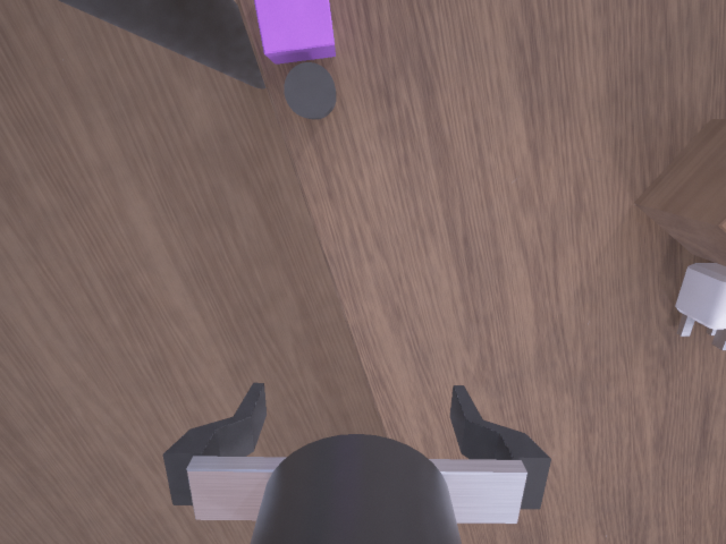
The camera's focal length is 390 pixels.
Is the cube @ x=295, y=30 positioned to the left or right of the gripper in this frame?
Left.

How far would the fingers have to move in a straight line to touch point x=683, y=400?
29.1 cm.

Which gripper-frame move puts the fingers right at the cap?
2.3 cm left / 13.0 cm up / 6.2 cm forward.

